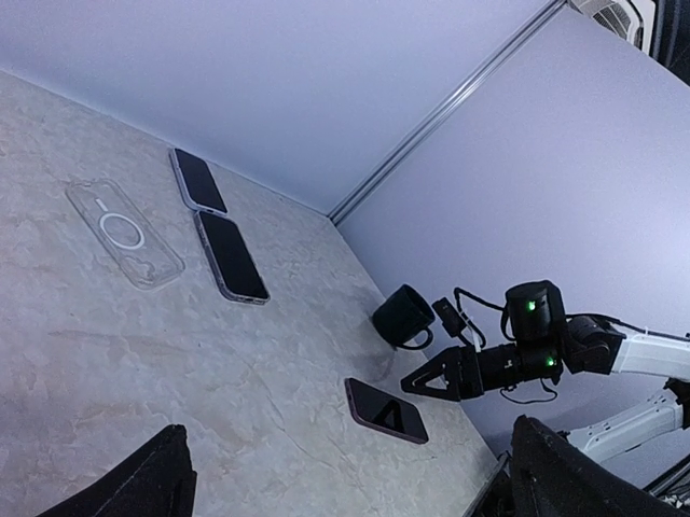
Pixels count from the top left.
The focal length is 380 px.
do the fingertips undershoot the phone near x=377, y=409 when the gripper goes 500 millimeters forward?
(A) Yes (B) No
B

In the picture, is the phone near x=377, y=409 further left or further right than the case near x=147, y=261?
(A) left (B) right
B

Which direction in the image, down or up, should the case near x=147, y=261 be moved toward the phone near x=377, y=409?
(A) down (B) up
A

